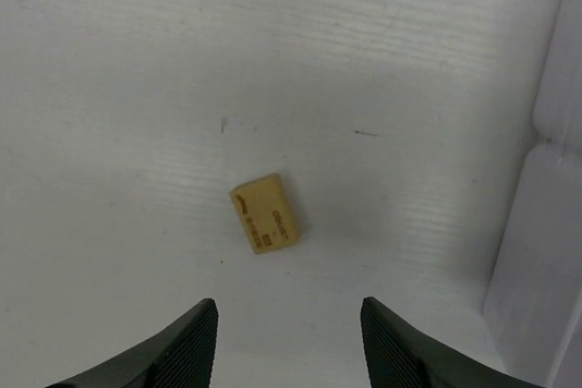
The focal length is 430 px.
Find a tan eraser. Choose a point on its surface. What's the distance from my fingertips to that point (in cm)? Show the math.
Where the fingertips would meet: pixel (289, 296), depth ≈ 14.9 cm
Tan eraser: pixel (261, 203), depth ≈ 19.1 cm
Forward = object depth - fingertip depth = 19.1 - 14.9 = 4.2 cm
Right of the fingertips ≈ -1.3 cm
Down from the fingertips ≈ -3.7 cm
Total distance = √(forward² + right² + down²) = √(4.2² + (-1.3)² + (-3.7)²) = 5.7 cm
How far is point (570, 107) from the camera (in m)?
0.144
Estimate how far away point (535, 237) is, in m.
0.161
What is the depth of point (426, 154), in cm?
18.6
